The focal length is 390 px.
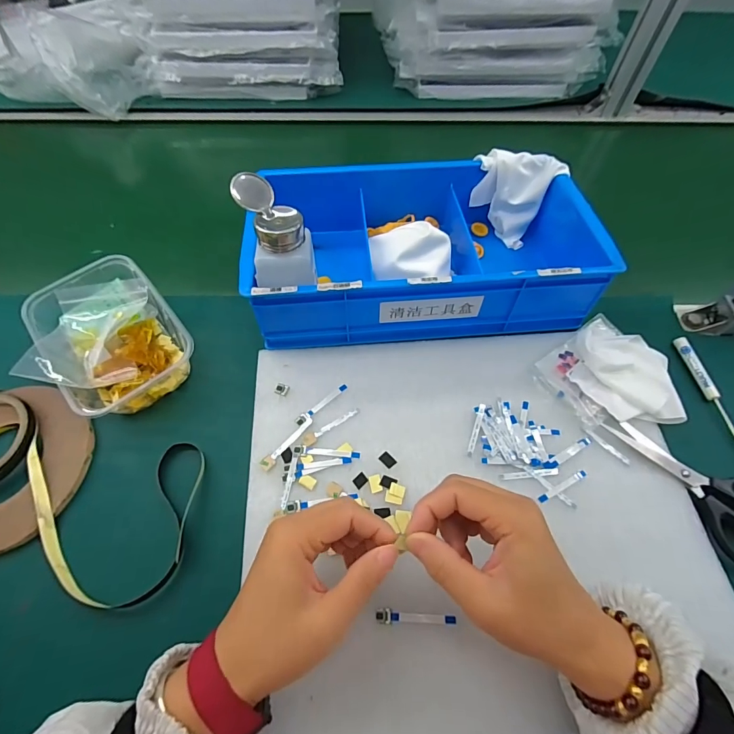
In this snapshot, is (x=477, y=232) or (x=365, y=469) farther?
(x=477, y=232)

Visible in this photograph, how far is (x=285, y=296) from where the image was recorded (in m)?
0.346

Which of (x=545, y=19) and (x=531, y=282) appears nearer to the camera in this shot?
(x=531, y=282)

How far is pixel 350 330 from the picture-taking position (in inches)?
15.66

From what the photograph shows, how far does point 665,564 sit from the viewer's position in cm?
30.6

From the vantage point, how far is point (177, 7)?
1.899 feet

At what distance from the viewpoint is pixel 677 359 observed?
41.4 cm

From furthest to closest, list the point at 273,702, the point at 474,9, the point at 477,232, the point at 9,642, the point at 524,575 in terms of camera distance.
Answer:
the point at 474,9 → the point at 477,232 → the point at 9,642 → the point at 273,702 → the point at 524,575

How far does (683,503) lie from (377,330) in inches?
12.19

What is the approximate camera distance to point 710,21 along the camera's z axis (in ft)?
3.484

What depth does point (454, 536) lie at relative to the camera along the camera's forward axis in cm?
26.9

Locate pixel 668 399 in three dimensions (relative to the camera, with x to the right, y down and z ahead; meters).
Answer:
(0.281, 0.031, 0.364)

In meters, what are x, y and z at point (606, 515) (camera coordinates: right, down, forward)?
(0.201, 0.124, 0.327)

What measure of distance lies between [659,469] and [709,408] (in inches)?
3.97

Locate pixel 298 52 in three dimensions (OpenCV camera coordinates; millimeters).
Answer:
(-112, -510, 633)

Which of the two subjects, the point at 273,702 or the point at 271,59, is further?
the point at 271,59

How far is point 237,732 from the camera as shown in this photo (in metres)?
0.216

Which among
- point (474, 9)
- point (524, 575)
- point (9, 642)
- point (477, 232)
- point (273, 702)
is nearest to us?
point (524, 575)

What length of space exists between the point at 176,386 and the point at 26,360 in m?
0.122

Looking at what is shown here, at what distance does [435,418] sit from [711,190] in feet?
1.798

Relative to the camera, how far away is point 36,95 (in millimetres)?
657

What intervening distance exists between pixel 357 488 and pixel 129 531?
19.5cm

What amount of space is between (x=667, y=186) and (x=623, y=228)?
0.265 ft
